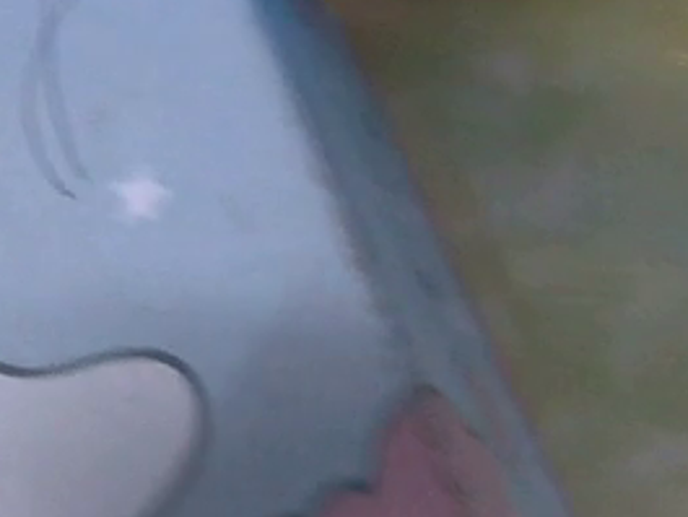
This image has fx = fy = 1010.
<question>Depth-wise, which is further back, the spot at (611, 100) or the spot at (276, 183)?</question>
<answer>It would be the spot at (611, 100).</answer>
<question>What distance is the spot at (385, 258) from the camera at? No need to be exact.</question>
<answer>10 cm or so.</answer>
<question>how far away is the spot at (401, 367) from the camera in this shot
No need to be exact.</question>
<answer>Close to 9 cm.</answer>
<question>Find the depth of the spot at (133, 380). No need to be exact.</question>
<answer>10 cm or so.</answer>
<question>Give me the depth of the spot at (201, 471). No need to be exact.</question>
<answer>Maybe 9 cm.</answer>
<question>What's the 3D distance the spot at (125, 76) to the spot at (133, 380)? No need to be exact.</question>
<answer>I'd say 3 cm.</answer>
<question>What's the length of the vector from the spot at (385, 258) to the spot at (611, 100)? No need to be exact.</question>
<answer>Straight line: 8 cm.</answer>
<question>For this image, determine the depth of the spot at (125, 76). No need to be exact.</question>
<answer>Somewhere near 11 cm.</answer>
